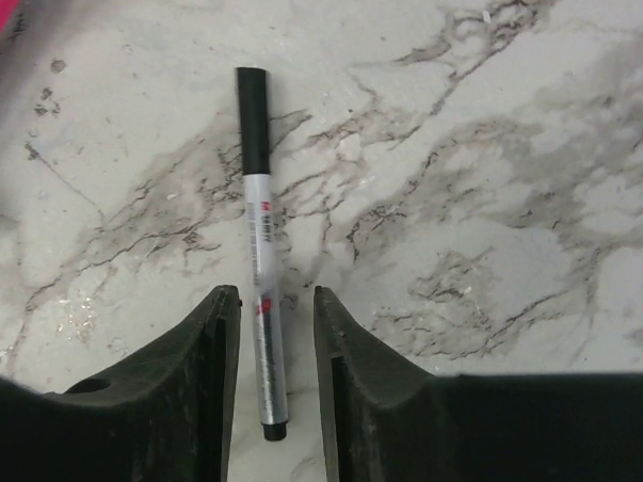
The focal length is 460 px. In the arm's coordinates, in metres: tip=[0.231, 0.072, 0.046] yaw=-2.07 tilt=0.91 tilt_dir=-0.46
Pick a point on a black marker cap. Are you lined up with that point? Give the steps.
Black marker cap: at (251, 76)
Going straight down, the gripper lands at: (283, 291)
Gap right in the image ≈ -0.010 m
Gap up in the image ≈ 0.081 m
Image right, in the arm's axes = (cos(yaw), sin(yaw)) = (cos(-2.07), sin(-2.07)) = (-0.479, -0.878)
Image up, in the arm's axes = (-sin(yaw), cos(yaw)) = (0.878, -0.479)
Move = gap right * image right + gap up * image up = -0.010 * (-0.479, -0.878) + 0.081 * (0.878, -0.479) = (0.076, -0.030) m
Target = tip + move = (0.231, 0.072) + (0.076, -0.030) = (0.307, 0.042) m
Distance to move = sqrt(0.076^2 + (-0.030)^2) = 0.082 m
Lined up (within 0.02 m)? 0.082 >= 0.02, so no
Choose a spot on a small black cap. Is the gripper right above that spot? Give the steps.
Small black cap: at (275, 431)
Going straight down, the gripper lands at: (283, 291)
Gap right in the image ≈ -0.003 m
Gap up in the image ≈ -0.054 m
Image right, in the arm's axes = (cos(yaw), sin(yaw)) = (cos(-2.07), sin(-2.07)) = (-0.479, -0.878)
Image up, in the arm's axes = (-sin(yaw), cos(yaw)) = (0.878, -0.479)
Move = gap right * image right + gap up * image up = -0.003 * (-0.479, -0.878) + (-0.054) * (0.878, -0.479) = (-0.046, 0.029) m
Target = tip + move = (0.231, 0.072) + (-0.046, 0.029) = (0.185, 0.101) m
Distance to move = sqrt((-0.046)^2 + 0.029^2) = 0.054 m
Lined up (within 0.02 m)? 0.054 >= 0.02, so no
